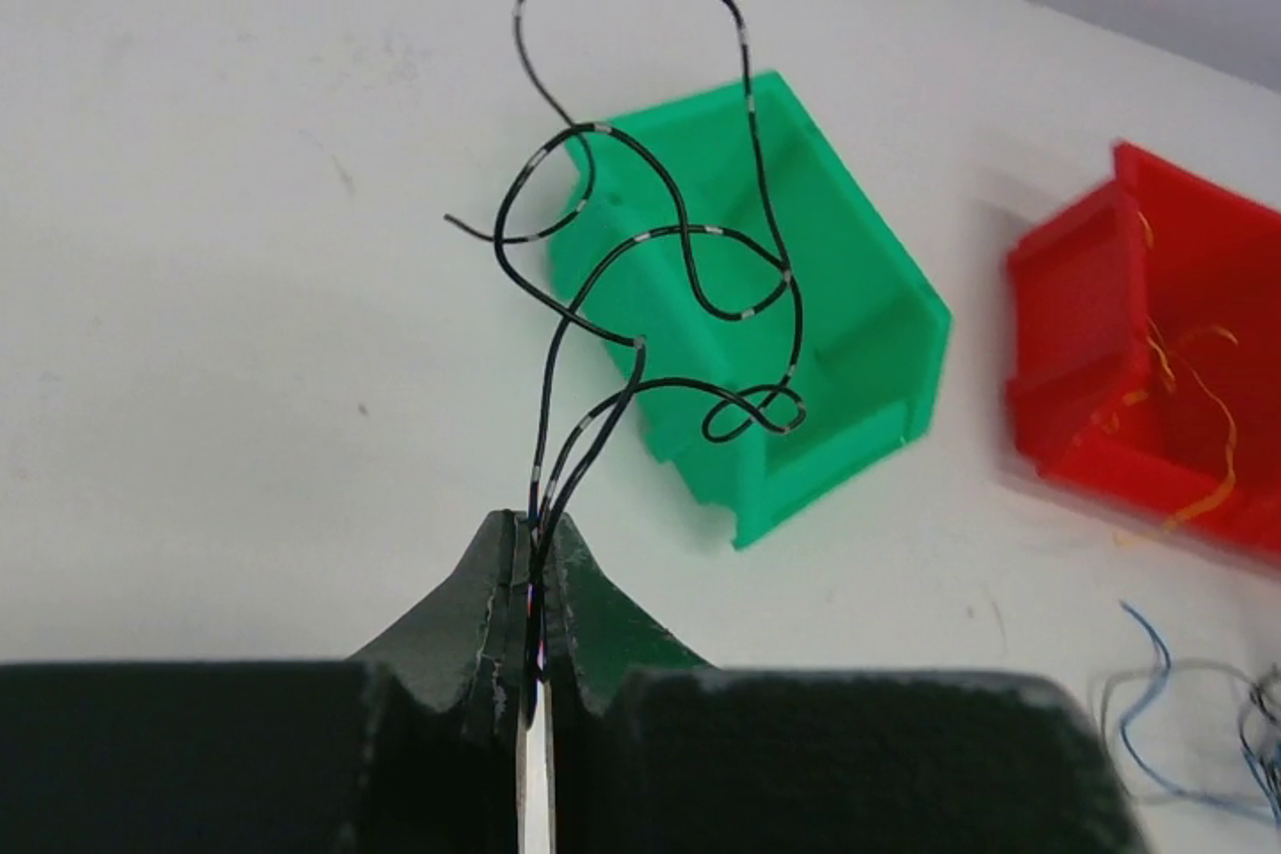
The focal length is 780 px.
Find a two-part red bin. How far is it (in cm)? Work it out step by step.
Position in the image: (1192, 347)
Edges: (1148, 153), (1148, 513)
Size in the image = 513 − 153 = 360 px
Actual size ≈ 18.8 cm
Distance = focal length × actual size / size in the image = 780 × 18.8 / 360 = 40.7 cm
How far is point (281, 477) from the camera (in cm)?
31.5
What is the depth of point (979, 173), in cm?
49.0
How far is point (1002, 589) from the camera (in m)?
0.384
